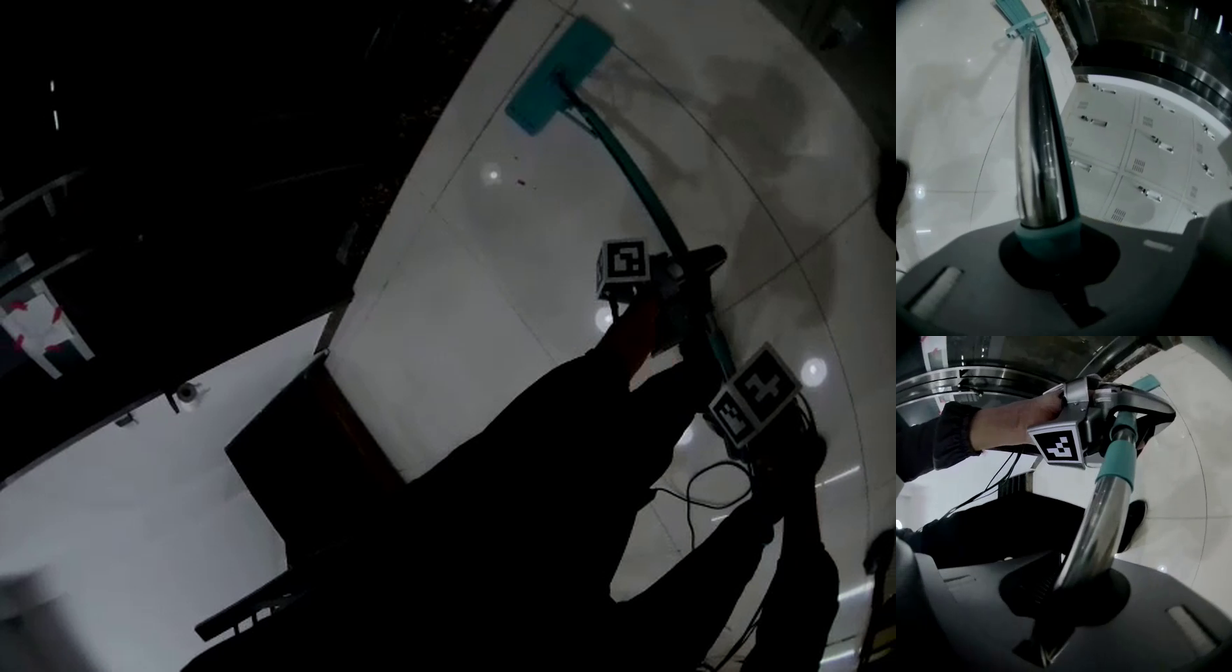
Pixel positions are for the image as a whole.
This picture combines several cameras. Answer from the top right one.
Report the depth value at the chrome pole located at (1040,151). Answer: 7 cm
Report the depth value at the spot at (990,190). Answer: 38 cm
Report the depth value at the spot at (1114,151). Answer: 53 cm
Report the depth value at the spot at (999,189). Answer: 42 cm
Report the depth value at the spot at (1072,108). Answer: 63 cm
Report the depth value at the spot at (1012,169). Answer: 46 cm
